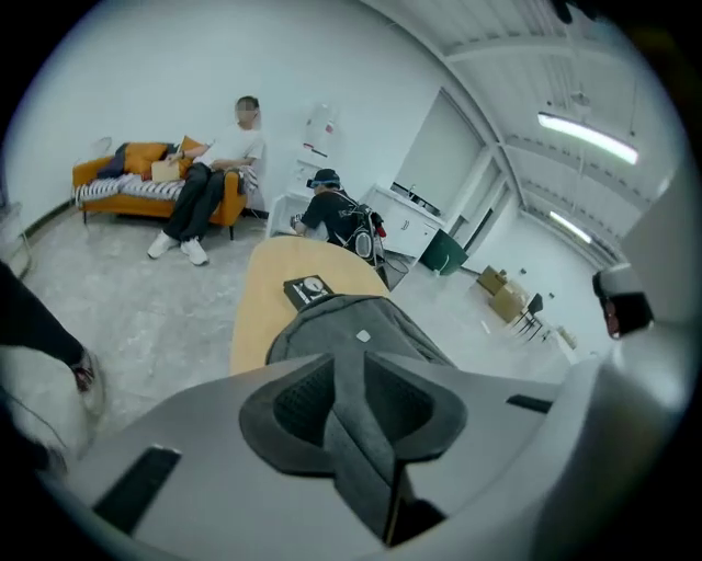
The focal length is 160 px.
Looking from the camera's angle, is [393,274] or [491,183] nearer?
[393,274]

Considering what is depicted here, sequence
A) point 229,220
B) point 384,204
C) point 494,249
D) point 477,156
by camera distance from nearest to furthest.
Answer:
point 229,220 < point 384,204 < point 477,156 < point 494,249

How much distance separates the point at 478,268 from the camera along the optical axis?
160.98 inches

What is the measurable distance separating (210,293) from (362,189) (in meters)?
1.765

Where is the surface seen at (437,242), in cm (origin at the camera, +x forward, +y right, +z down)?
(224.2, 128.6, -52.2)

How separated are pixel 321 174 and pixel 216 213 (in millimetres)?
762

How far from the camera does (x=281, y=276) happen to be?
43.2cm

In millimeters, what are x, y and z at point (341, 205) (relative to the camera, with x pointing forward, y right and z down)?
(963, -49, -446)

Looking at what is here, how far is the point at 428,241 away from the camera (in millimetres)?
2089

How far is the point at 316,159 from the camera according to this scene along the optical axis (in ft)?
3.930

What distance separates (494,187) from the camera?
2.559m

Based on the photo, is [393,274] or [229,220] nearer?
[229,220]

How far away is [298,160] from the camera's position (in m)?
1.147

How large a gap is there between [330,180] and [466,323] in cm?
192.9

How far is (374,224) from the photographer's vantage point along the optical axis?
1.002 meters

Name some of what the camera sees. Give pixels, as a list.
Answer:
- strap (357, 428)

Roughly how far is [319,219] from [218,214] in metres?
0.707

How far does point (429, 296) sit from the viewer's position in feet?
5.652
